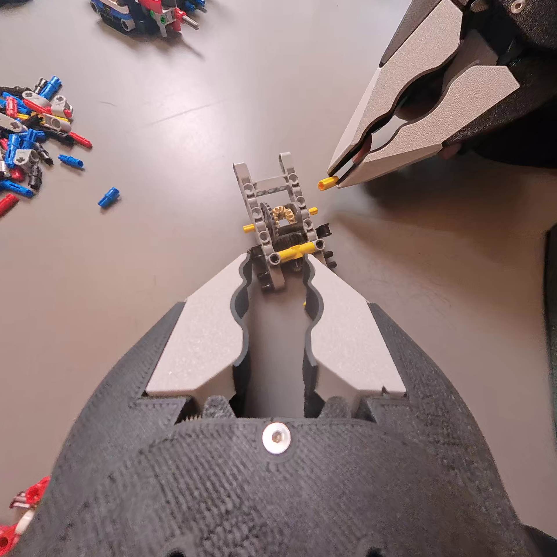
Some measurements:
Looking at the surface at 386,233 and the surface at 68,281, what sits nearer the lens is the surface at 68,281.
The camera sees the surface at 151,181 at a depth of 171 mm.
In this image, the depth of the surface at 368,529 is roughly 39 mm.
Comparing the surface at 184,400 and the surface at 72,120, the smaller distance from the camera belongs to the surface at 184,400.
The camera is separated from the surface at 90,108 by 182 mm.
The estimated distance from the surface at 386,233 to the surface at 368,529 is 185 mm.
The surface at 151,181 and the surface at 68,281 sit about 86 mm from each other.
